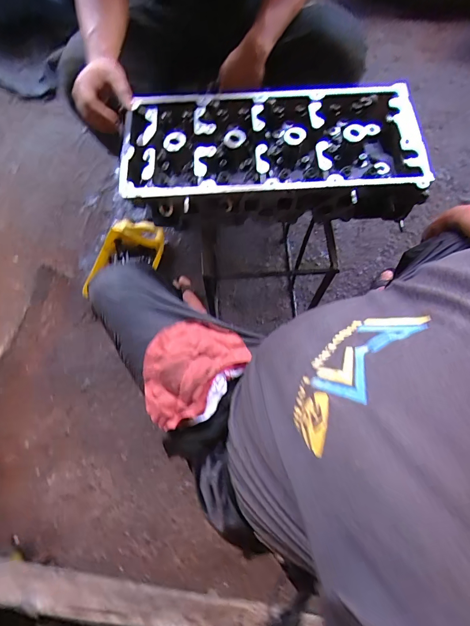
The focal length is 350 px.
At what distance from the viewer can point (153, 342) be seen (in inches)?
21.57

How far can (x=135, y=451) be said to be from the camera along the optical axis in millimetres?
916

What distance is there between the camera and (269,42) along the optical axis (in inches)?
29.04

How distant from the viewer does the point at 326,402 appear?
234 millimetres

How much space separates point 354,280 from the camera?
110.1 cm

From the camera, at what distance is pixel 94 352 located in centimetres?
101.9

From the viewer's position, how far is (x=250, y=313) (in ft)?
3.553

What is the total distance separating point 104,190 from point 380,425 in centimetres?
130.2

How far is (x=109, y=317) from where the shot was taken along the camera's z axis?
0.565 m

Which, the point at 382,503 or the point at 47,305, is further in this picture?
the point at 47,305

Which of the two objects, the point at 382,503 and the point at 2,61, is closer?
the point at 382,503

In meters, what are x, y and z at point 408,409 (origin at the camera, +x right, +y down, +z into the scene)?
(0.089, 0.050, 0.180)

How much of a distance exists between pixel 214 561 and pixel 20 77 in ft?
5.885

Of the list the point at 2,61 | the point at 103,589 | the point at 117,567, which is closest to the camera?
the point at 103,589

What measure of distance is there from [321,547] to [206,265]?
535 millimetres

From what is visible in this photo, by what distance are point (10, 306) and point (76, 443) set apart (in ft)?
1.564

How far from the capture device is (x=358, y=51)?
0.726m

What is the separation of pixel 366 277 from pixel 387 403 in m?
0.980

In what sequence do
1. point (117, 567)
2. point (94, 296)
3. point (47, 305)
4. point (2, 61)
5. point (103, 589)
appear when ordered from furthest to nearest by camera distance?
point (2, 61) > point (47, 305) > point (117, 567) > point (103, 589) > point (94, 296)

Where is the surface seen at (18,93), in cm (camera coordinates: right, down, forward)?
(-86.7, -87.9, 140.7)

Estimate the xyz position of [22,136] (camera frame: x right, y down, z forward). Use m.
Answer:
(-0.765, -0.638, 1.265)

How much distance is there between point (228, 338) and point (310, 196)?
0.279m

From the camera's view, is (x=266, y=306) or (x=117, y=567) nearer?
(x=117, y=567)
